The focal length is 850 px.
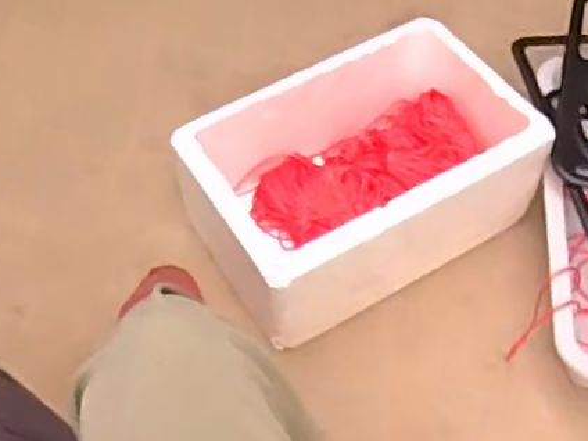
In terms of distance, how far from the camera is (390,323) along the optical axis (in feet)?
2.943

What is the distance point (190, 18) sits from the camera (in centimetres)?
125.4

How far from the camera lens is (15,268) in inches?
40.76

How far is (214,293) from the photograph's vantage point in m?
0.946

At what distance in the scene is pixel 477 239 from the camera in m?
0.931

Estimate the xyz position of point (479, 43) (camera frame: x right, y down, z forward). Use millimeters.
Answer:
(242, -231, 1108)

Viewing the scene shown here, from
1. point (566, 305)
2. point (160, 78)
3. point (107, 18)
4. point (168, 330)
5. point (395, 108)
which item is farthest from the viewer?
point (107, 18)

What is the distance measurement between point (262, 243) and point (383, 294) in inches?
6.61

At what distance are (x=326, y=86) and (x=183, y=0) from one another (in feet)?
1.470

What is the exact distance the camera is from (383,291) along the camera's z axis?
2.975 ft

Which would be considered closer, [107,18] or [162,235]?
[162,235]

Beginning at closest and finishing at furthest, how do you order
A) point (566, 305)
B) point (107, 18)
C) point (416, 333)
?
point (566, 305) < point (416, 333) < point (107, 18)

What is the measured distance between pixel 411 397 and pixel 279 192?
260mm

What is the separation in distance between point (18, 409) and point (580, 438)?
54.3 cm

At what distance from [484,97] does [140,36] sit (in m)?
0.534

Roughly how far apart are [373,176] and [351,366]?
0.209 metres

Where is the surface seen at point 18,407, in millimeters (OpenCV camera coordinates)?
(-164, 111, 505)

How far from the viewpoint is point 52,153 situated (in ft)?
3.800

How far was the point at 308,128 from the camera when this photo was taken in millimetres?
957

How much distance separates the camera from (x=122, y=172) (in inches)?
39.19

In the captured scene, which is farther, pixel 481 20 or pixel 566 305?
pixel 481 20

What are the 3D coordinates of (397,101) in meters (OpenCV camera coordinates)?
(0.122, -0.140, 1.001)

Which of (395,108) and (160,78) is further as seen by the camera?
(160,78)
